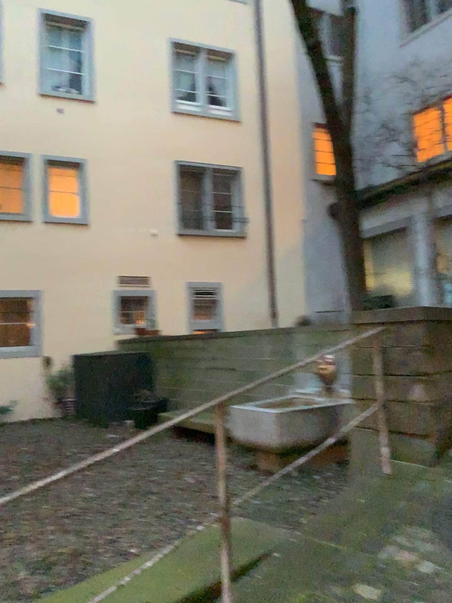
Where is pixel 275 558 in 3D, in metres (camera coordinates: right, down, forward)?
(0.22, 1.15, 2.19)

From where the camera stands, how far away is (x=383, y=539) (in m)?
2.12

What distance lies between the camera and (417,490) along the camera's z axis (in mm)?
2492

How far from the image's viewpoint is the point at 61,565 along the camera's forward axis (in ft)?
10.3

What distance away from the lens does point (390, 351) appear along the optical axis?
3.01 meters

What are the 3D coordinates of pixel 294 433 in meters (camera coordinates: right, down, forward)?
(0.63, 1.26, 4.55)

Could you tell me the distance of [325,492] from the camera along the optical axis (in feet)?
12.6

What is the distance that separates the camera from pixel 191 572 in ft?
7.72

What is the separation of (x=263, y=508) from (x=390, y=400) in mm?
1257

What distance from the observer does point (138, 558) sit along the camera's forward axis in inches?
106

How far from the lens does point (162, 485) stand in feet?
14.9

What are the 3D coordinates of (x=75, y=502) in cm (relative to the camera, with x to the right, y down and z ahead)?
(-127, 175, 423)

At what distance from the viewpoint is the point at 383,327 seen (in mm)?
3035

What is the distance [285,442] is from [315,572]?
2.61 meters
